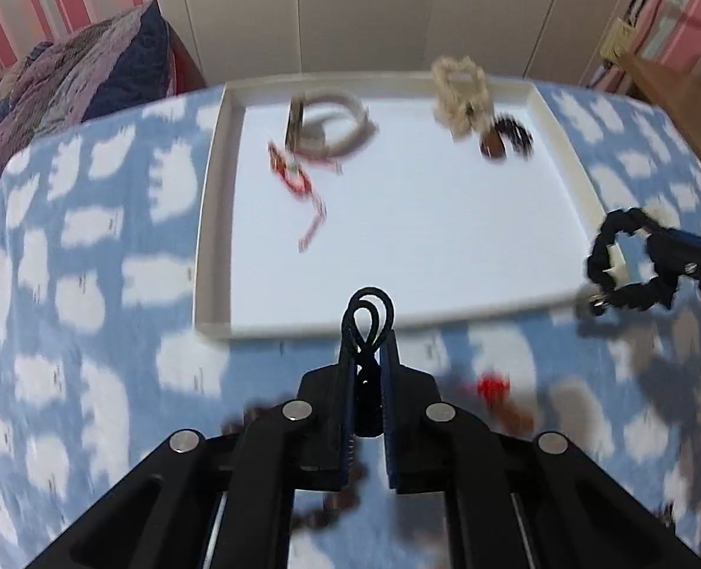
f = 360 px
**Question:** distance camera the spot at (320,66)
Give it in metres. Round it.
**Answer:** 0.99 m.

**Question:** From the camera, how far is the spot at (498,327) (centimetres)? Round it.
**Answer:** 25 cm.

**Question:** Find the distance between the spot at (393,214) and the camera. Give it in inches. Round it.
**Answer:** 11 in.

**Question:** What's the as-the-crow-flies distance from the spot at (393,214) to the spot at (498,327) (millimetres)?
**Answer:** 121 mm.

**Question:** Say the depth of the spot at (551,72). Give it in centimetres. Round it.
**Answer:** 105 cm.

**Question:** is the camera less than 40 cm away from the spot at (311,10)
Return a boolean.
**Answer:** False

